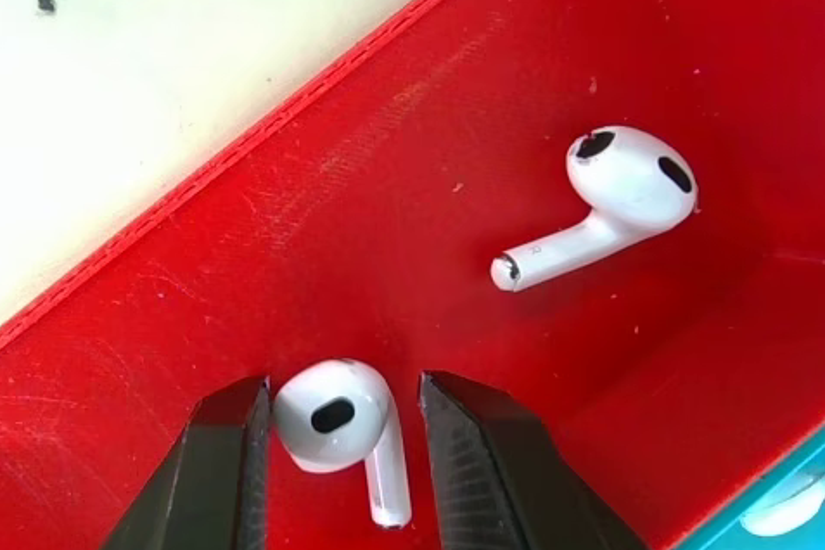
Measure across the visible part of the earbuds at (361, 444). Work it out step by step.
Real size: about 1.6 cm
Opposite edges: (307, 471), (398, 426)
Size in the image = sqrt((398 - 307)^2 + (471 - 426)^2) = 102 px
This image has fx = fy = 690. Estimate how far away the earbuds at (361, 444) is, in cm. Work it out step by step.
Distance = focal length * real size / size in the image = 690 * 1.6 / 102 = 10.8 cm
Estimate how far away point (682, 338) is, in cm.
12.2
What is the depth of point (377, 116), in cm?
10.3
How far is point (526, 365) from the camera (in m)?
0.12
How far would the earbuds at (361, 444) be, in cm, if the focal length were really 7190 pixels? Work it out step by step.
Distance = focal length * real size / size in the image = 7190 * 1.6 / 102 = 112.8 cm
